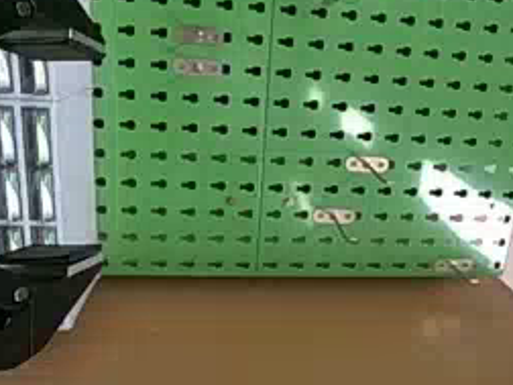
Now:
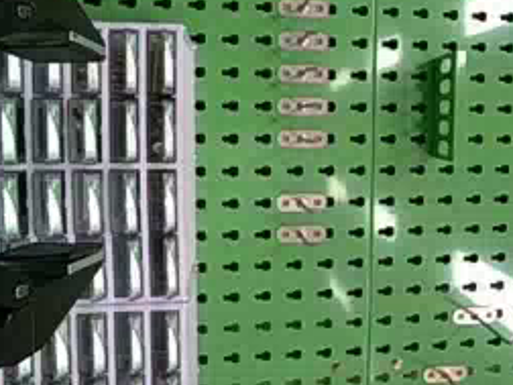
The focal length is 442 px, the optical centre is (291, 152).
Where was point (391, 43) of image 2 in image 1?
out of view
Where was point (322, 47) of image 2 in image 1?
out of view
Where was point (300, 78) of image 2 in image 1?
out of view
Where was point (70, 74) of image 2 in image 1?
out of view
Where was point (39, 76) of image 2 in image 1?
out of view
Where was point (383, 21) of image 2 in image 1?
out of view
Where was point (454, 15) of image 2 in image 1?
out of view
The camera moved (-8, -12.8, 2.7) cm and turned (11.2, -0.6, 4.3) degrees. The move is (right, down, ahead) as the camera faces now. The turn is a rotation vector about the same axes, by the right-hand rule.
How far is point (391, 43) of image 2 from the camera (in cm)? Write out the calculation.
Same point in image 1: out of view, so can't triangulate
Depth by eye ≈ 78.6 cm
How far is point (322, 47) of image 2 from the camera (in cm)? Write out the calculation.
Same point in image 1: out of view, so can't triangulate
Depth by eye ≈ 75.5 cm
